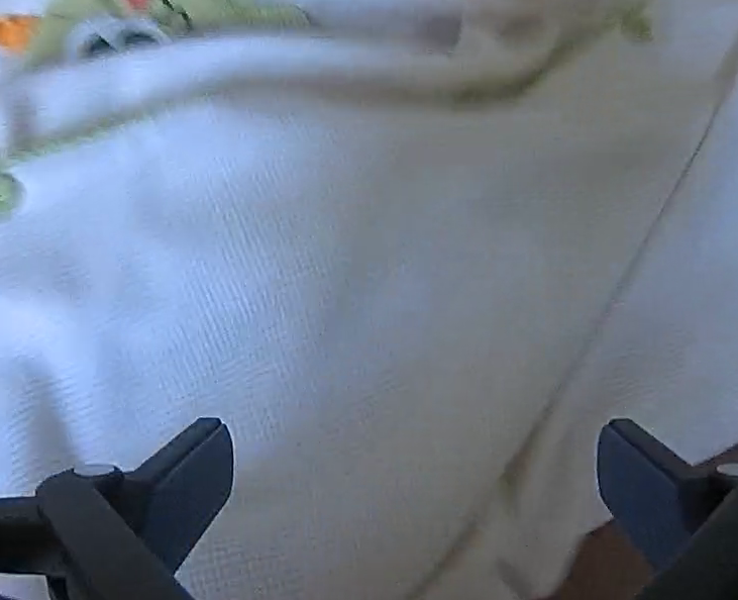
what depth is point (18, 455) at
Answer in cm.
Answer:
About 20.3 cm from the camera.
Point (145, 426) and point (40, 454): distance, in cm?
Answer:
Around 3.4 cm.
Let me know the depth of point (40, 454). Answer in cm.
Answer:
20.3 cm from the camera.
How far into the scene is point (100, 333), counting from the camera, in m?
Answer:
Maybe 0.214 m.
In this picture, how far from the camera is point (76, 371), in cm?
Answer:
Somewhere near 21.1 cm.
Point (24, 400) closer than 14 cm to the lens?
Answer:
no
